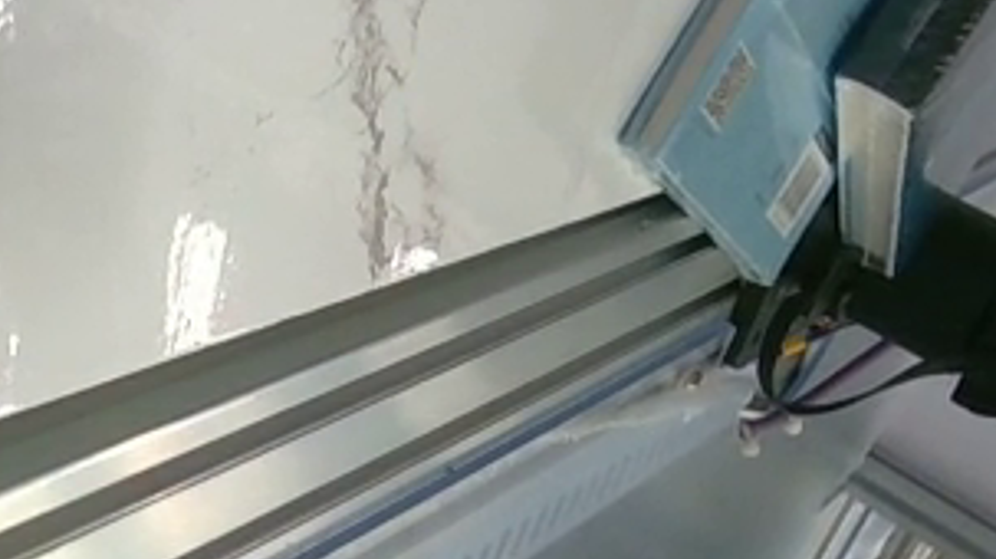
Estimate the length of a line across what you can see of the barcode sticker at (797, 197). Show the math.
Physical span ~ 2.9 cm
Opposite edges: (777, 228), (826, 154)
Span in pixels = sqrt((826 - 777)**2 + (228 - 154)**2) = 89 px
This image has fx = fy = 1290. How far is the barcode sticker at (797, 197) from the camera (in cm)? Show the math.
Distance = focal length * physical span / span in pixels = 1290 * 2.9 / 89 = 42.0 cm
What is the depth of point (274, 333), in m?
0.26
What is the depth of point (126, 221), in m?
0.21
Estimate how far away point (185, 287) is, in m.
0.23
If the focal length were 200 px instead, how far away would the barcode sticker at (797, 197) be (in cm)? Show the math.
Distance = focal length * physical span / span in pixels = 200 * 2.9 / 89 = 6.5 cm
